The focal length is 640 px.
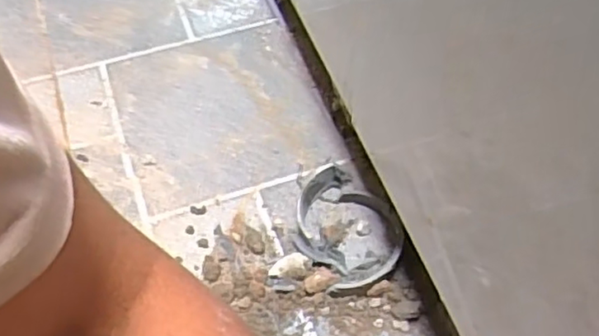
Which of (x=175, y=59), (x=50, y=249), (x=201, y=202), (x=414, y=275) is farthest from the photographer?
(x=175, y=59)

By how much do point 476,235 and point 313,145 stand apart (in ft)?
0.550

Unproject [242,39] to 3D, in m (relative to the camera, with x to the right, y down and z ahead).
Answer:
(-0.061, -0.140, 0.690)

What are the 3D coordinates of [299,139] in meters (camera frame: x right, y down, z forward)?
(0.000, -0.027, 0.602)

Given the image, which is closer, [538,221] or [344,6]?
[538,221]

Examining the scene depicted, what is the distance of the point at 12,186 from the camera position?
0.145 meters

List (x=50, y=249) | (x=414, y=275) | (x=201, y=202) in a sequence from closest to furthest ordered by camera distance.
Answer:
(x=50, y=249)
(x=414, y=275)
(x=201, y=202)

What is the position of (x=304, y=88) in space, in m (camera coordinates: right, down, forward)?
(0.005, -0.081, 0.646)

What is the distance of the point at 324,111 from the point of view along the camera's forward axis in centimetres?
63.2

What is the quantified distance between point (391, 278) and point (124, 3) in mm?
441

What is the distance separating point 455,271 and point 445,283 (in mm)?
15

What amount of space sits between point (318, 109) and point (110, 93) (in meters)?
0.208

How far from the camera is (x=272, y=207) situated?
1.846ft

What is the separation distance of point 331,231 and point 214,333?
315 millimetres

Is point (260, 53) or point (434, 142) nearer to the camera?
point (434, 142)

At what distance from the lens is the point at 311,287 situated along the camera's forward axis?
0.503 meters

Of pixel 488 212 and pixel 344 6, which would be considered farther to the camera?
pixel 344 6

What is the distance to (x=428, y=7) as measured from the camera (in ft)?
2.418

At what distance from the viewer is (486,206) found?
562 mm

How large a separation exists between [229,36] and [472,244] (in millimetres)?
342

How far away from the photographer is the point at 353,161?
0.593 metres

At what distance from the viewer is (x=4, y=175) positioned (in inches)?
5.58

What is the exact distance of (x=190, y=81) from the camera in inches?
25.58
